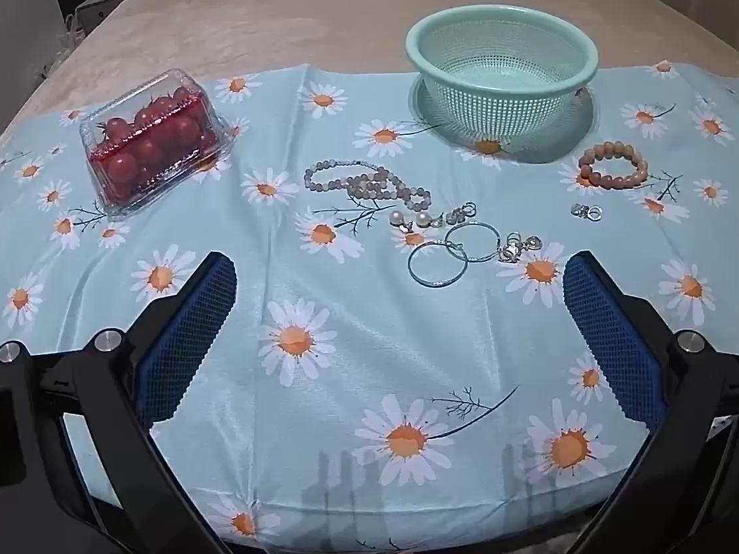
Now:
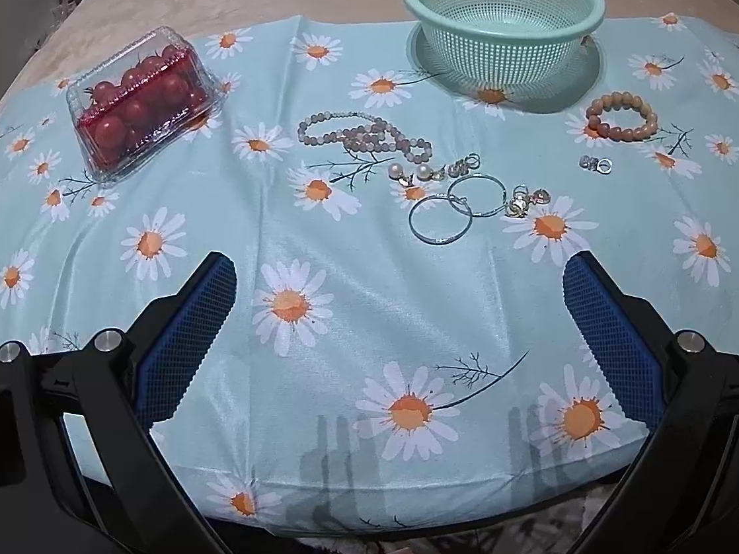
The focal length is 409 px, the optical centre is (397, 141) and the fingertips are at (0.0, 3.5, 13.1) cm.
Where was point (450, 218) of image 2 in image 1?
[447, 263]
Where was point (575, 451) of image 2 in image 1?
[563, 478]
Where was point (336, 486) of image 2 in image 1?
[334, 508]
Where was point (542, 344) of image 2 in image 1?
[531, 380]
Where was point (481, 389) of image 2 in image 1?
[473, 420]
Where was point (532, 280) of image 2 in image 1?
[523, 321]
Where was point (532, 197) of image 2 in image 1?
[524, 244]
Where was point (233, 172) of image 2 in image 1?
[242, 214]
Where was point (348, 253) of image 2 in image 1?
[350, 294]
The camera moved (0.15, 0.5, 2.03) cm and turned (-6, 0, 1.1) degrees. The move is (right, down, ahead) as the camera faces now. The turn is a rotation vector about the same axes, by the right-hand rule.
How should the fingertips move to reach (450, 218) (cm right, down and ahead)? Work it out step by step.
Same point in image 1: (447, 263)
Lens distortion: small
Corrected for the turn = (447, 263) rotated by (6, 0, -1.1) degrees = (448, 217)
Shift in x = 448 - 450 = -2 px, too small to triangulate
Estimated depth: about 28.2 cm
Right of the camera = (x - centre x) * depth / focal length = (450 - 397) * 28.2 / 409 = 3.7 cm
Down from the camera = (y - centre y) * depth / focal length = (218 - 141) * 28.2 / 409 = 5.3 cm
Offset = (right, down, depth) - fingertips = (3.7, 5.3, 28.2) - (0.0, 3.5, 13.1) = (3.7, 1.8, 15.1) cm
Between the fingers? no
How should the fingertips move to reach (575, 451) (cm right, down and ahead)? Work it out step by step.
Same point in image 1: (563, 478)
Lens distortion: too large to triangulate
Estimated depth: about 16.6 cm
Right of the camera: about 10.2 cm
Down from the camera: about 17.7 cm
Offset = (right, down, depth) - fingertips = (10.2, 17.7, 16.6) - (0.0, 3.5, 13.1) = (10.2, 14.2, 3.5) cm
Between the fingers? no
